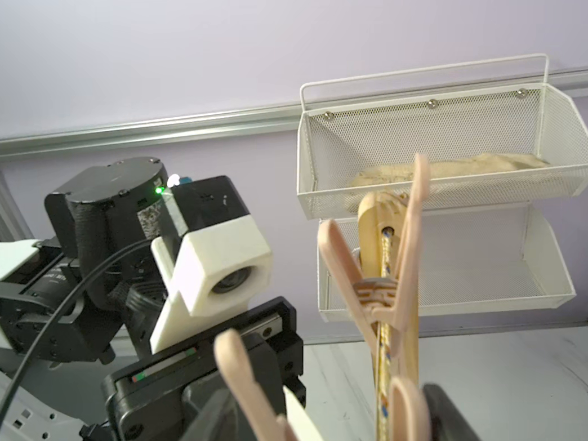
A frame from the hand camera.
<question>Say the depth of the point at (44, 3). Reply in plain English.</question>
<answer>The scene depth at the point at (44, 3) is 513 mm.</answer>
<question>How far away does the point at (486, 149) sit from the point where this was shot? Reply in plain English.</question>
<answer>Looking through the camera, the point at (486, 149) is about 503 mm away.</answer>
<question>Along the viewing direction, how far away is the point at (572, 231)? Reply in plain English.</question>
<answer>Along the camera's viewing axis, the point at (572, 231) is 588 mm out.</answer>
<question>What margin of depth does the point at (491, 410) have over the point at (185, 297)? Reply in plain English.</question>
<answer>Along the optical axis, the point at (491, 410) is offset behind the point at (185, 297) by 397 mm.</answer>
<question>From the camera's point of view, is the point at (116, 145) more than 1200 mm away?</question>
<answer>no</answer>
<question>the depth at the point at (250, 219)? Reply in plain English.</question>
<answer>The scene depth at the point at (250, 219) is 156 mm.</answer>
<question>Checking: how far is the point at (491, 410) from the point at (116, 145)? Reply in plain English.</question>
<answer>The distance from the point at (491, 410) to the point at (116, 145) is 662 mm.</answer>
